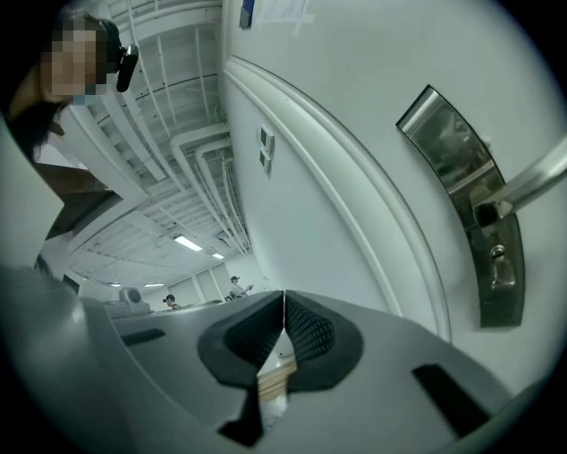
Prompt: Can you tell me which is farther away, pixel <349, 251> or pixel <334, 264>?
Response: Pixel <334, 264>.

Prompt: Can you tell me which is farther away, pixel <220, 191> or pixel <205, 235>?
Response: Pixel <205, 235>.

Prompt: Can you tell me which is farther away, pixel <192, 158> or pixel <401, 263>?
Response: Pixel <192, 158>.

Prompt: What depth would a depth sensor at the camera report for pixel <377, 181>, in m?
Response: 0.181 meters.

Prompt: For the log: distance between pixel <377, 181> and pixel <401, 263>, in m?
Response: 0.142 meters.

